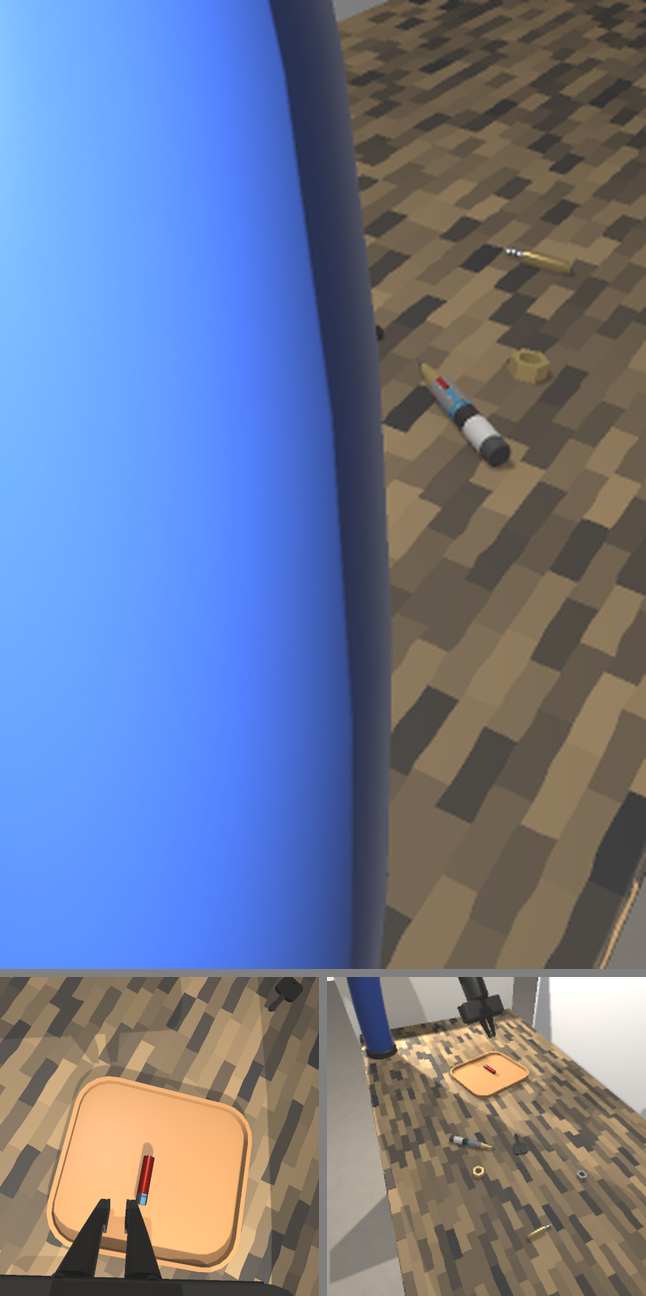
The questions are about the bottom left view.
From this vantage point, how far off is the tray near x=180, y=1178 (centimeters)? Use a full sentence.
In camera coordinates, the tray near x=180, y=1178 has a depth of 22.8 centimeters.
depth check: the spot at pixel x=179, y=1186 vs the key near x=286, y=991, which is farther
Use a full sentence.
Given the spot at pixel x=179, y=1186 and the key near x=286, y=991, the farther one from the lens is the key near x=286, y=991.
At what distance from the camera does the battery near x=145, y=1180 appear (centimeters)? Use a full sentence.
The battery near x=145, y=1180 appears at a camera distance of 21.1 centimeters.
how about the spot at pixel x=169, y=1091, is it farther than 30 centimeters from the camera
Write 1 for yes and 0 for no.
0
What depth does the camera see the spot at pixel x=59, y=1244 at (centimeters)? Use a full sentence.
From where the picture was taken, the spot at pixel x=59, y=1244 is about 20.0 centimeters away.
